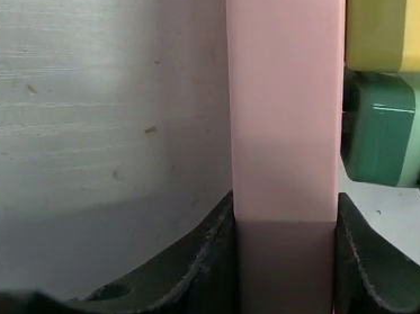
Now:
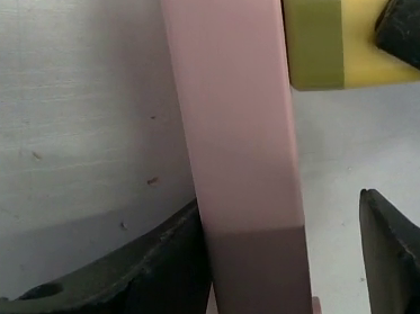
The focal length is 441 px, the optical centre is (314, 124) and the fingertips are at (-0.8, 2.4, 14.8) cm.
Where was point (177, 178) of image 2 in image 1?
[175, 130]
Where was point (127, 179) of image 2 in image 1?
[125, 125]
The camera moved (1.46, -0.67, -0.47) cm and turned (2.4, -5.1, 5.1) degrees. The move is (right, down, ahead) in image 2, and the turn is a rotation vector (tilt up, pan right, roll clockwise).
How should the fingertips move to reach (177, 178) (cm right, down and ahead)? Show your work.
In image 1: (175, 130)
Lens distortion: small
Without the rotation = (175, 130) rotated by (-2.4, 5.1, -5.1) degrees = (219, 158)
Parallax in x = 219 - 177 = 42 px
Pixels from centre = 219 - 314 = -95 px
Depth = (focal length * move right - pixels from centre * move ahead) / parallax = (441 * 1.46 - (-95) * (-0.47)) / 42 = (643.86 - 44.65) / 42 = 599.21 / 42 = 14.3 cm
Right of the camera = (x - centre x) * depth / focal length = (177 - 314) * 14.3 / 441 = -4.4 cm
Down from the camera = (y - centre y) * depth / focal length = (178 - 124) * 14.3 / 441 = 1.8 cm
Offset = (right, down, depth) - fingertips = (-4.4, 1.8, 14.3) - (-0.8, 2.4, 14.8) = (-3.6, -0.6, -0.5) cm
Would the fingertips close on that exact spot? maybe
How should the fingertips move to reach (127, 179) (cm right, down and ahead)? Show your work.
In image 1: (125, 125)
Lens distortion: small
Without the rotation = (125, 125) rotated by (-2.4, 5.1, -5.1) degrees = (171, 158)
Parallax in x = 171 - 127 = 44 px
Pixels from centre = 171 - 314 = -143 px
Depth = (focal length * move right - pixels from centre * move ahead) / parallax = (441 * 1.46 - (-143) * (-0.47)) / 44 = (643.86 - 67.21) / 44 = 576.65 / 44 = 13.1 cm
Right of the camera = (x - centre x) * depth / focal length = (127 - 314) * 13.1 / 441 = -5.6 cm
Down from the camera = (y - centre y) * depth / focal length = (179 - 124) * 13.1 / 441 = 1.6 cm
Offset = (right, down, depth) - fingertips = (-5.6, 1.6, 13.1) - (-0.8, 2.4, 14.8) = (-4.8, -0.8, -1.7) cm
Would the fingertips close on that exact spot? maybe
